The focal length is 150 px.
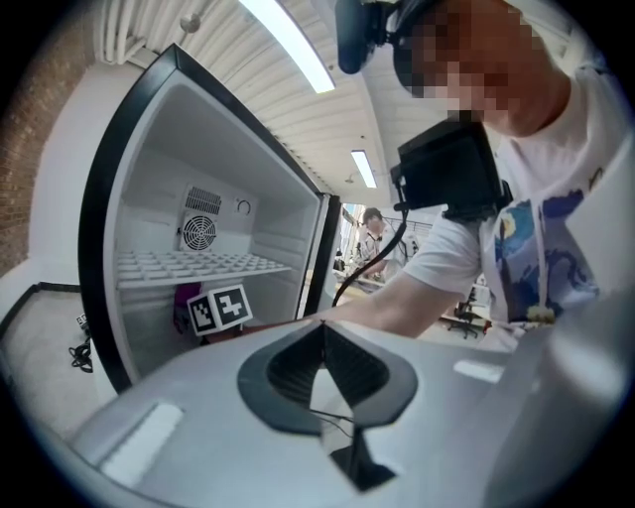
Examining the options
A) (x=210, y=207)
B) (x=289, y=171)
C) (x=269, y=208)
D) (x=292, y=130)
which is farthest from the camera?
(x=292, y=130)

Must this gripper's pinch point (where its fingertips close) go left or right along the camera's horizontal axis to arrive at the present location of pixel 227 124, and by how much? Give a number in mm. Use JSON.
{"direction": "left", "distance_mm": 99}

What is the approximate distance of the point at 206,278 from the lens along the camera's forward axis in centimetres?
17.4

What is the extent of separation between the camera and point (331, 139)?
6.584ft

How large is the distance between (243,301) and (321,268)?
190mm

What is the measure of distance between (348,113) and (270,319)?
2.159 m

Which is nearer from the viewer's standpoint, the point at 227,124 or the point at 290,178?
the point at 227,124

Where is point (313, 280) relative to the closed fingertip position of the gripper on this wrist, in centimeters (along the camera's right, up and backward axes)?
(-1.6, -2.5, -25.0)

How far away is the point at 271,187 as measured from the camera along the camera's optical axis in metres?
0.294

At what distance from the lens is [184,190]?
23.5 centimetres

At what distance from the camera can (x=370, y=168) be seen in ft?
6.586

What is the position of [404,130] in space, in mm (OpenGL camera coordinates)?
(1078, 1449, -1405)

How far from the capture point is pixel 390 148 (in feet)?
5.986

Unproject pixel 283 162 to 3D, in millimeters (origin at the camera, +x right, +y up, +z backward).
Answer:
(-48, 125, -198)

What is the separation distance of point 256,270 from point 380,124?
6.813ft

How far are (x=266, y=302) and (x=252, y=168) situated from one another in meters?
0.320

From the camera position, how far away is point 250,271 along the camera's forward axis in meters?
0.252

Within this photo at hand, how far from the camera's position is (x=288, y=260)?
0.365m

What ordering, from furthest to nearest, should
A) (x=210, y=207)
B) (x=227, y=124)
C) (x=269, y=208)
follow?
(x=269, y=208)
(x=210, y=207)
(x=227, y=124)

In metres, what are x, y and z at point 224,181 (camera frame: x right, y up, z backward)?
(-0.208, 0.153, -0.294)

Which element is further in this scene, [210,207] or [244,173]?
[210,207]

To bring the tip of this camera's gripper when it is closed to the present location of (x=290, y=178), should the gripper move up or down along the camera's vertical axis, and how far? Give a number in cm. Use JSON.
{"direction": "up", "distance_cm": 17.2}

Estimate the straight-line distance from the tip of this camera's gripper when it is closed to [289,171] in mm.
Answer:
211

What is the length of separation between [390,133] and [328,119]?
818mm

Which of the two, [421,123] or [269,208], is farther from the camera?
[421,123]

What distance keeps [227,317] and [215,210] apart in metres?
0.243

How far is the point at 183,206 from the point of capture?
242mm
